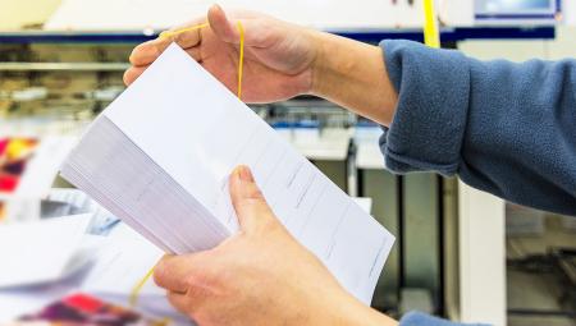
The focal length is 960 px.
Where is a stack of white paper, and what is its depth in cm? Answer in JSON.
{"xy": [195, 165], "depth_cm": 68.2}
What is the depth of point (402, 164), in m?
0.913
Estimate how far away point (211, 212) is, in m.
0.670
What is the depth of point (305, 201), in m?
0.760
